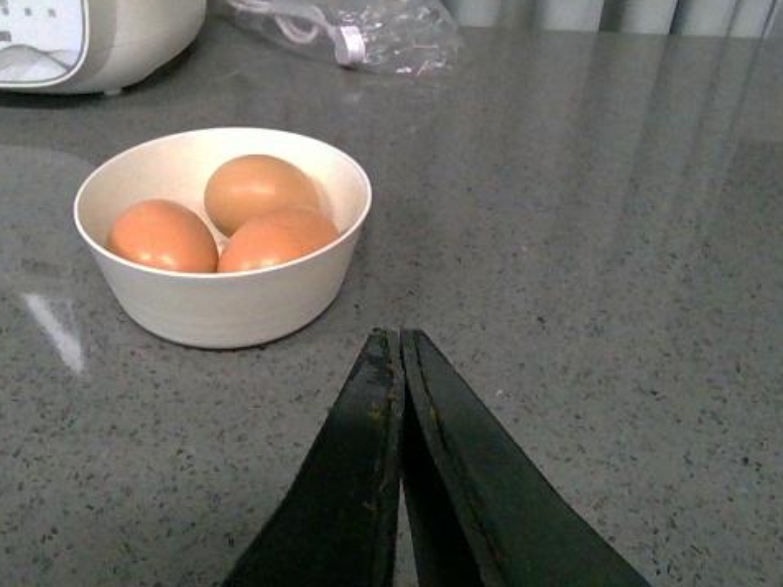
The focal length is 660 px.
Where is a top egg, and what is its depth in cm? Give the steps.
Position in the image: (252, 184)
Edge pixels: (204, 204), (307, 176)
Size in pixels = sqrt((307 - 204)^2 + (204 - 176)^2) = 107 px
Real size: about 4.8 cm
Depth = focal length * real size / size in pixels = 660 * 4.8 / 107 = 29.6 cm
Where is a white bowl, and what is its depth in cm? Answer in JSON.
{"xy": [245, 308], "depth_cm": 23.2}
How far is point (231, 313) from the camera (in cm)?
23.3
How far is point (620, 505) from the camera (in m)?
0.20
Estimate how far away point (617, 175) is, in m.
0.39
